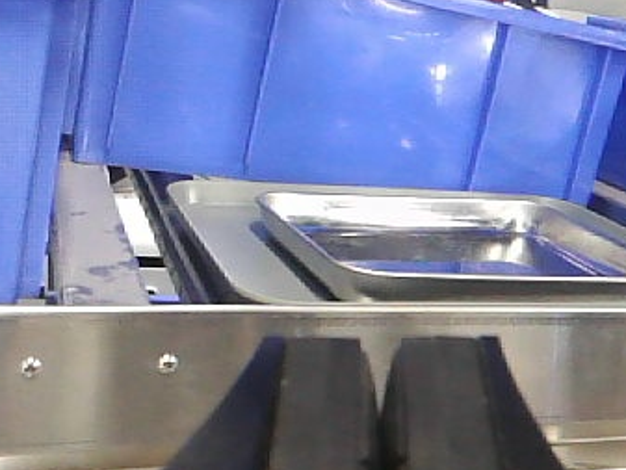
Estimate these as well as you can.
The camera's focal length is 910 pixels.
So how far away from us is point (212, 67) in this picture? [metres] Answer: 0.659 metres
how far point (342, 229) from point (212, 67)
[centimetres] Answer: 15.1 centimetres
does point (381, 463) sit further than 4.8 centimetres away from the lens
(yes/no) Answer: yes
